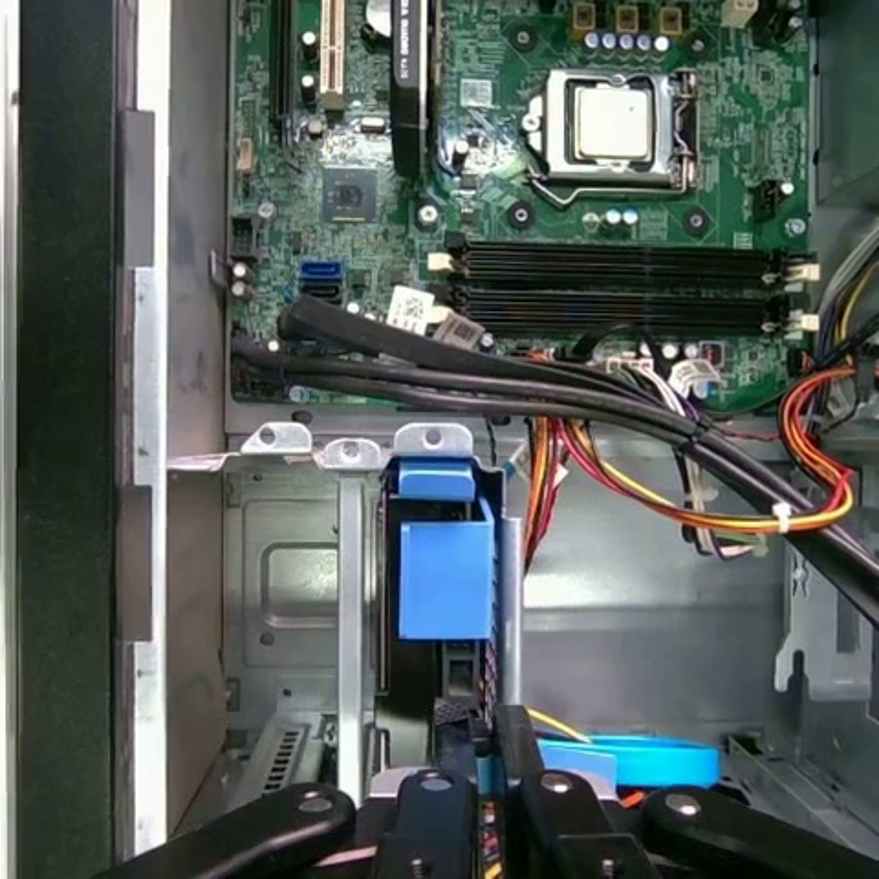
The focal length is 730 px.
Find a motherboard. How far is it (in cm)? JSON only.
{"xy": [537, 174], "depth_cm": 30.1}
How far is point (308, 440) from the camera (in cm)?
15.7
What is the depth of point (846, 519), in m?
0.285
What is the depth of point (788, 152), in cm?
30.8
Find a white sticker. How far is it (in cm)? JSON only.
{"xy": [411, 303], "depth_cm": 23.0}
